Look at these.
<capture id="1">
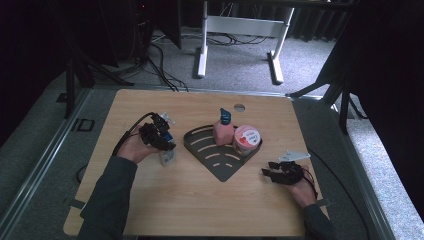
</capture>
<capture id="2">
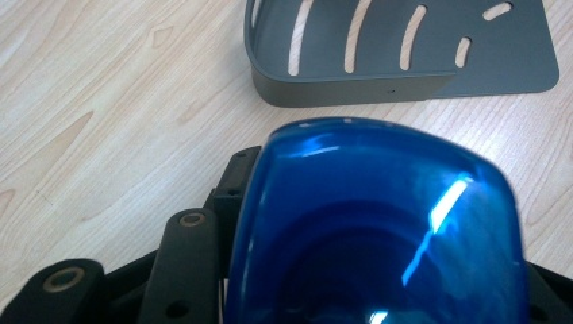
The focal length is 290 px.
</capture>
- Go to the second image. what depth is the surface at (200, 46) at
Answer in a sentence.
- The surface at (200, 46) lies at roughly 215 mm from the camera.
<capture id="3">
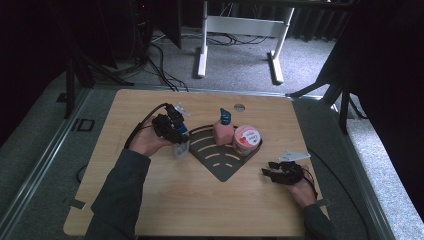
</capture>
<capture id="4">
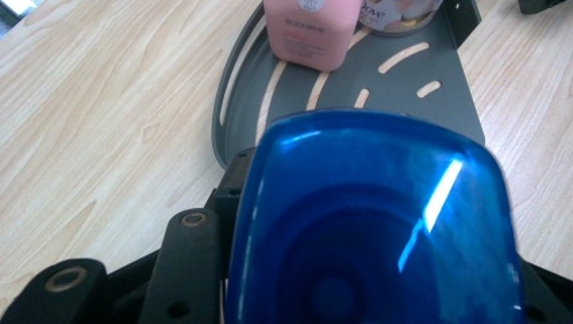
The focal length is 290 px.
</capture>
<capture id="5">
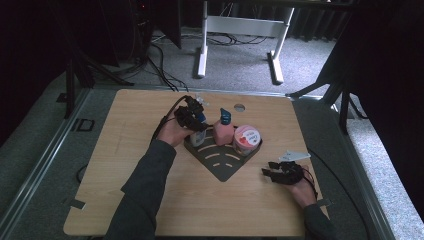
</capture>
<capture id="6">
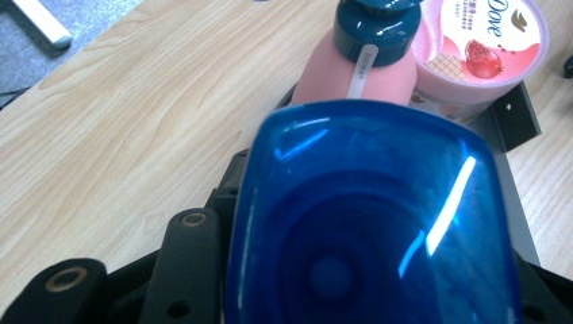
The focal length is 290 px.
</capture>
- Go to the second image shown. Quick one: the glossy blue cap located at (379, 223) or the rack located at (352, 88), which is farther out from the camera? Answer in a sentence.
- Between the rack located at (352, 88) and the glossy blue cap located at (379, 223), the one lying at greater depth is the rack.
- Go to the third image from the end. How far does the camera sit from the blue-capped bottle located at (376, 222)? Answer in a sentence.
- The range from the camera to the blue-capped bottle located at (376, 222) is 67 mm.
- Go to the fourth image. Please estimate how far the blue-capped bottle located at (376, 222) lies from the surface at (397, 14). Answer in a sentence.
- Measured point to point, the blue-capped bottle located at (376, 222) and the surface at (397, 14) are 239 mm apart.
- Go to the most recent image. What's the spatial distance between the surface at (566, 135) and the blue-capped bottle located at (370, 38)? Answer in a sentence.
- Between the surface at (566, 135) and the blue-capped bottle located at (370, 38), the distance is 230 mm.
